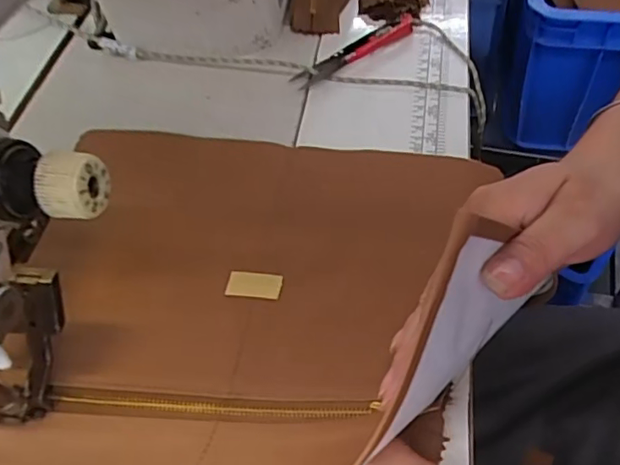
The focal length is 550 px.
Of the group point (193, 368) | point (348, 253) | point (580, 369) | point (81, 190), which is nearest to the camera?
point (81, 190)

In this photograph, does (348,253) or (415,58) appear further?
(415,58)

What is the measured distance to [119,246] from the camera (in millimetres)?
323

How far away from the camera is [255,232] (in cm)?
32.1

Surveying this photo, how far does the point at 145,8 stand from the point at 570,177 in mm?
295

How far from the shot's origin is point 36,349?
273 mm

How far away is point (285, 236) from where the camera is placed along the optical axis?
31.8cm

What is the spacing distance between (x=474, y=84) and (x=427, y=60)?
38mm

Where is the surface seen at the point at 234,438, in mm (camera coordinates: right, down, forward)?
(-31, 91, 248)

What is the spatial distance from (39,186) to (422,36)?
315mm

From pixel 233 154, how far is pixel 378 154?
0.292 ft

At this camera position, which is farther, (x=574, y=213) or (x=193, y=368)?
(x=193, y=368)

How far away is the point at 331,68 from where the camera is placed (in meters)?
0.399

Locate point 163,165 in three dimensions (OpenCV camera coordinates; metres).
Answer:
(-0.083, -0.039, 0.358)

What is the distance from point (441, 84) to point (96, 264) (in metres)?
0.242

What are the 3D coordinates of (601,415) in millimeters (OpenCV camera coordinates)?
(225, 142, 386)

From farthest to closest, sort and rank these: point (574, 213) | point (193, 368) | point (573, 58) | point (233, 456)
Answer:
point (573, 58)
point (193, 368)
point (233, 456)
point (574, 213)

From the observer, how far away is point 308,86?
394 millimetres

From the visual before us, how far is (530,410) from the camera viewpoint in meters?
0.389

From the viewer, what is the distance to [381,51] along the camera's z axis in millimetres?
403

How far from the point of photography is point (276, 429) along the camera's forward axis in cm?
24.6

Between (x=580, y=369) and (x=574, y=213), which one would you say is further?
(x=580, y=369)

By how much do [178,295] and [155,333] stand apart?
0.073ft
